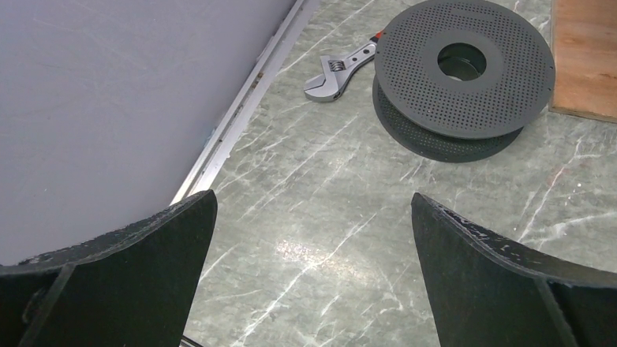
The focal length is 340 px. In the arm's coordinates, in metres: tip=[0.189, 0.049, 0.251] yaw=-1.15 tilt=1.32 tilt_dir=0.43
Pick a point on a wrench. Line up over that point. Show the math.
Wrench: pixel (326, 86)
Going straight down, the gripper lands at: (331, 269)
Gap right in the picture ≈ -0.008 m
Gap up in the picture ≈ 0.230 m
Picture right, in the arm's axes = (cos(yaw), sin(yaw)) = (cos(-1.15), sin(-1.15)) = (0.408, -0.913)
Picture up, in the arm's axes = (-sin(yaw), cos(yaw)) = (0.913, 0.408)
Move = gap right * picture right + gap up * picture up = -0.008 * (0.408, -0.913) + 0.230 * (0.913, 0.408) = (0.207, 0.101) m
Target = tip + move = (0.189, 0.049) + (0.207, 0.101) = (0.396, 0.150) m
Distance to move = sqrt(0.207^2 + 0.101^2) = 0.230 m
Already lined up (within 0.02 m)? 0.230 >= 0.02, so no
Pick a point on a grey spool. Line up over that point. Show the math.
Grey spool: pixel (458, 37)
Going straight down, the gripper lands at: (331, 269)
Gap right in the picture ≈ 0.152 m
Gap up in the picture ≈ 0.254 m
Picture right, in the arm's axes = (cos(yaw), sin(yaw)) = (cos(-1.15), sin(-1.15)) = (0.408, -0.913)
Picture up, in the arm's axes = (-sin(yaw), cos(yaw)) = (0.913, 0.408)
Move = gap right * picture right + gap up * picture up = 0.152 * (0.408, -0.913) + 0.254 * (0.913, 0.408) = (0.294, -0.035) m
Target = tip + move = (0.189, 0.049) + (0.294, -0.035) = (0.483, 0.014) m
Distance to move = sqrt(0.294^2 + (-0.035)^2) = 0.296 m
Already lined up (within 0.02 m)? 0.296 >= 0.02, so no
